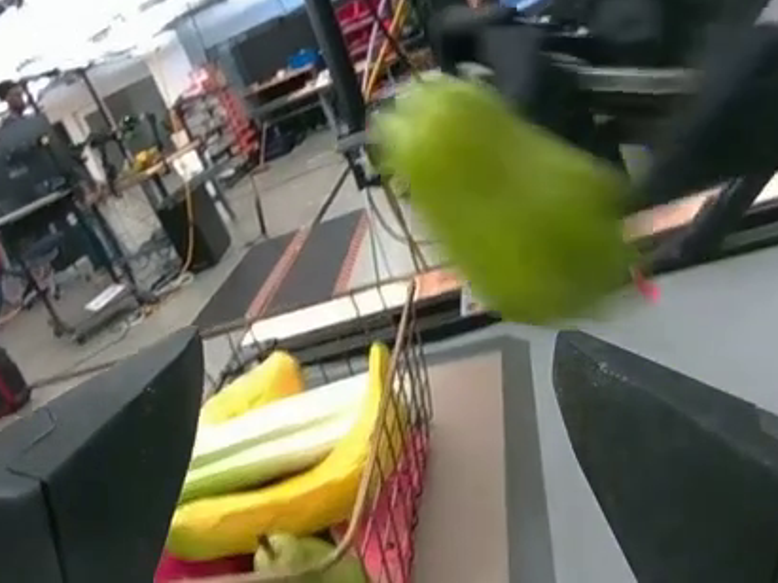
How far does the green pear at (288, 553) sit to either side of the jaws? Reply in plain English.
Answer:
The off-center distance of the green pear at (288, 553) from the gripper centerline is 0.030 m to the left.
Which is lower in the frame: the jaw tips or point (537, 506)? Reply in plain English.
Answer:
In the frame, point (537, 506) appears lower than the jaw tips.
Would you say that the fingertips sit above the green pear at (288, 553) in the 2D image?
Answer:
Yes.
